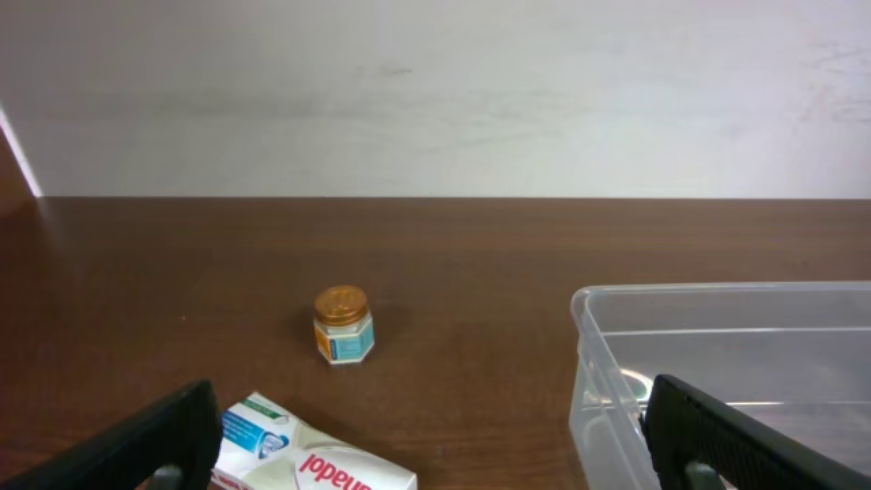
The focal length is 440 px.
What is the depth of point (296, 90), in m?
0.563
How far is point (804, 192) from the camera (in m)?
0.633
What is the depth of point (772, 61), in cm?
54.8
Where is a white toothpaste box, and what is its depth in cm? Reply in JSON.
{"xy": [279, 455], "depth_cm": 24.0}
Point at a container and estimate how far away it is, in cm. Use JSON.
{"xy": [764, 342], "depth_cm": 29.0}
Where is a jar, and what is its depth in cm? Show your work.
Location: (343, 317)
Edges: (344, 286), (344, 362)
Size in the image = 362 - 286 = 76 px
Physical size: about 5.8 cm
Distance from the camera = focal length * physical size / size in the image = 440 * 5.8 / 76 = 33.6 cm
